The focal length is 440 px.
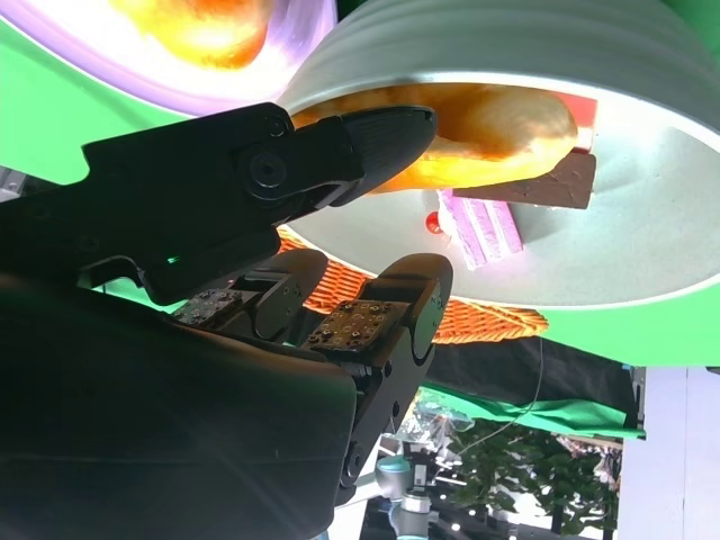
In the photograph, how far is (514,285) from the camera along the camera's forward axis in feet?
0.868

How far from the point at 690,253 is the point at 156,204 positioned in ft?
0.694

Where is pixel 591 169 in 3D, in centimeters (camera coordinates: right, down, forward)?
(10.9, -4.8, 20.9)

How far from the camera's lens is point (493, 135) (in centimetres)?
12.6

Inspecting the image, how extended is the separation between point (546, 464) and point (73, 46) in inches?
182.16

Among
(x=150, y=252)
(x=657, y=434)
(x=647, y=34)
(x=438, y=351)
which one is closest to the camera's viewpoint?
(x=150, y=252)

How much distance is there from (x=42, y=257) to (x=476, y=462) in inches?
184.23

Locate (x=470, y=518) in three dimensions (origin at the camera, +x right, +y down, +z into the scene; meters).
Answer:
(1.171, 2.750, 4.790)

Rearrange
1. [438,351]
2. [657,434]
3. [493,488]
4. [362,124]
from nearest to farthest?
[362,124], [438,351], [657,434], [493,488]

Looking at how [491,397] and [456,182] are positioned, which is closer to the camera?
[456,182]

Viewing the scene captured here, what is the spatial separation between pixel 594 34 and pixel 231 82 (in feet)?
0.684

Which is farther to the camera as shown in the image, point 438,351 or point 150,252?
point 438,351

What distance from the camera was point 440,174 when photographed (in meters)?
0.131

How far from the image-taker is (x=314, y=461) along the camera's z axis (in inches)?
2.88

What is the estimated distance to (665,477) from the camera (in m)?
2.114

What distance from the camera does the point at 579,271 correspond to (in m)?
0.245

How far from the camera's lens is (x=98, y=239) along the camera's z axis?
6.4 cm

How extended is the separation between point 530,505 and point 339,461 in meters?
4.857

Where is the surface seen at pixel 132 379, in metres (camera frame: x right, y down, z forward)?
(-0.028, 0.013, 0.052)

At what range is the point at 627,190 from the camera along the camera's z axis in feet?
0.738

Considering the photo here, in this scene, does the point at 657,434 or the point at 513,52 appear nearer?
the point at 513,52

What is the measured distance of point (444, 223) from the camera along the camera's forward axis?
262 millimetres

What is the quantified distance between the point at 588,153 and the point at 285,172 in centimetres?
18.4
